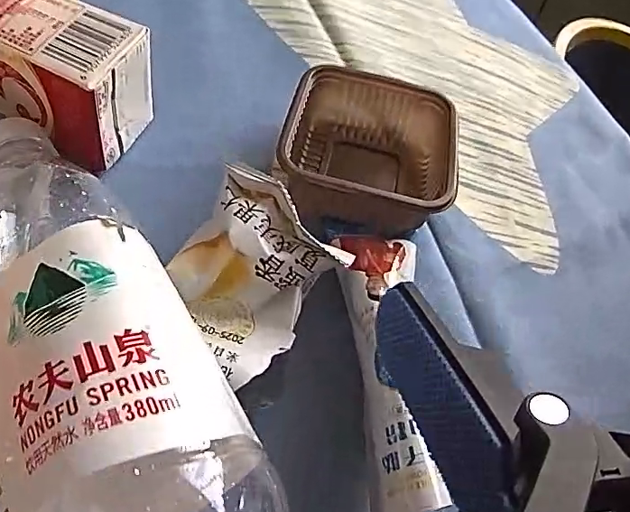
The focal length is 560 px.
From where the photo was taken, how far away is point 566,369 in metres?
0.23

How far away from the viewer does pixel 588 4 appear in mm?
749

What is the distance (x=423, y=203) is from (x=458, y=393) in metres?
0.12

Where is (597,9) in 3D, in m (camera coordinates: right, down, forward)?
(0.474, -0.345, 0.741)

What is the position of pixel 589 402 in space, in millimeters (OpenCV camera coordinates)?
(127, 69, 224)

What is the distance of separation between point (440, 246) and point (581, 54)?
332 mm

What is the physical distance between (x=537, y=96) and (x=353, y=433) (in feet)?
0.71

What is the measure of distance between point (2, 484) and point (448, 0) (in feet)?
1.13

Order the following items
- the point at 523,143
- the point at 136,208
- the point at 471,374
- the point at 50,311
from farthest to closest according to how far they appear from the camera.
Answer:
the point at 523,143
the point at 136,208
the point at 50,311
the point at 471,374

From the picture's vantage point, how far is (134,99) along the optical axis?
0.21 meters

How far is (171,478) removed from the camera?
9.5 cm

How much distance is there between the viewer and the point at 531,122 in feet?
0.95

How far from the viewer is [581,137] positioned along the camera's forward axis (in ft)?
0.96

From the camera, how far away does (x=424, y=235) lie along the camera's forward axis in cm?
24.0

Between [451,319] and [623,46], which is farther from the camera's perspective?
[623,46]

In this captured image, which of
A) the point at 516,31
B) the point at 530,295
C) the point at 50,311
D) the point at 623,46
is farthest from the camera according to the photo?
the point at 623,46

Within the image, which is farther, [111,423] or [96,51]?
[96,51]

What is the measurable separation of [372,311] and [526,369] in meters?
0.09

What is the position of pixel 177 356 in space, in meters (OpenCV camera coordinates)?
(-0.028, 0.022, 0.115)

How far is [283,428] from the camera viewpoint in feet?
0.63

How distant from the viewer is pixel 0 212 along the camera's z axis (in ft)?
0.45

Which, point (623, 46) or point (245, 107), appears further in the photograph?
point (623, 46)

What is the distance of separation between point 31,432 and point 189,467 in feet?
0.11
